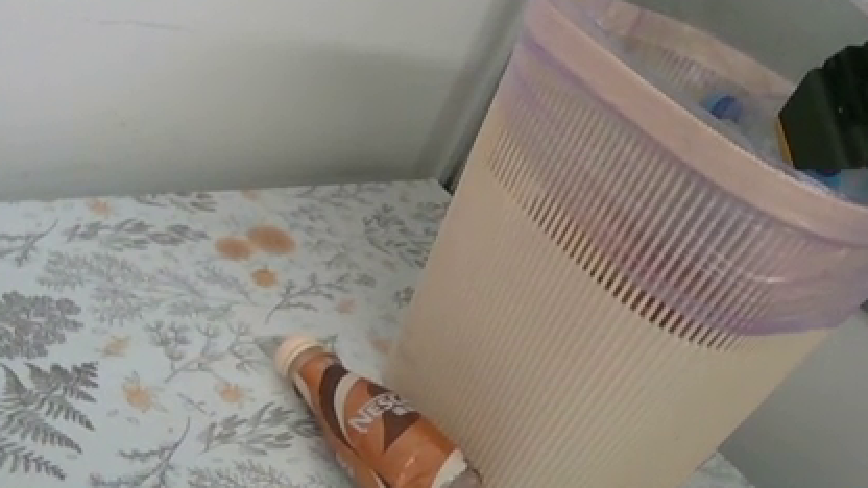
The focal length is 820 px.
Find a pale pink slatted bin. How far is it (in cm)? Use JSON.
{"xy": [629, 278], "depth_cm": 42.4}
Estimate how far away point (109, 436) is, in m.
0.467
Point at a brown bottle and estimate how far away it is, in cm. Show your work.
Position in the image: (412, 470)
Endpoints: (340, 462), (402, 400)
Apparent span = sqrt((402 - 340)^2 + (462 - 400)^2) = 88 px
Real span: about 5.2 cm
Distance = focal length * real span / apparent span = 820 * 5.2 / 88 = 48.5 cm
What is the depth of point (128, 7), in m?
0.619
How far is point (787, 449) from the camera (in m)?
0.823
